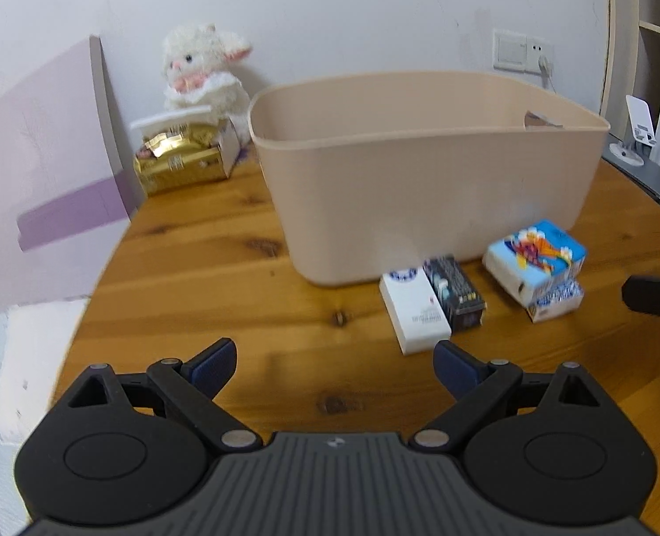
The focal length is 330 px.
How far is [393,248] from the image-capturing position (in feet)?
0.73

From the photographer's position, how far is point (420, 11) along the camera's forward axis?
0.47 m

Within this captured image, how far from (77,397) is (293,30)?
62.6cm

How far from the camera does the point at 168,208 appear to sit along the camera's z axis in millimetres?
386

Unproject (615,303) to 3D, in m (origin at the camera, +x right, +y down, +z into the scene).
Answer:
(0.239, 0.031, 0.196)

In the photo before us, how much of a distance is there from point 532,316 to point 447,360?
12.5 centimetres

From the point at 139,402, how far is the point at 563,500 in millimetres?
110

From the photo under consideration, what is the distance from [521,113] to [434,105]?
10.8 centimetres

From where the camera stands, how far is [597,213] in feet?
0.94

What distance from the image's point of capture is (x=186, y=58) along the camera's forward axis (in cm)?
40.2

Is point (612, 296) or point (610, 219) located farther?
point (610, 219)

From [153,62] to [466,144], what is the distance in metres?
0.61

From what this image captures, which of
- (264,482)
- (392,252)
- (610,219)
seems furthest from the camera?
(610,219)

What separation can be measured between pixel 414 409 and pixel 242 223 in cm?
24.7

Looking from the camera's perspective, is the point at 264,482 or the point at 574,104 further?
the point at 574,104

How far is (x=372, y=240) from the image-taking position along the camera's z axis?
0.21 m

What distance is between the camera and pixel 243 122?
1.587 feet

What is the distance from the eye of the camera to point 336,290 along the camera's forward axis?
0.820ft

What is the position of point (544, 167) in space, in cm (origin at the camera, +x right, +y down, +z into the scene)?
(15.0, -7.0, 18.7)

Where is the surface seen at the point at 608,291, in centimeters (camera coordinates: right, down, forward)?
(23.9, 2.2, 20.6)

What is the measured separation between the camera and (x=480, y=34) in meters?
0.50

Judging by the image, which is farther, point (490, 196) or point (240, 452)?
point (490, 196)

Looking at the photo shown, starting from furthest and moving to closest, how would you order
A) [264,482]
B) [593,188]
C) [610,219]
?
[593,188] > [610,219] > [264,482]
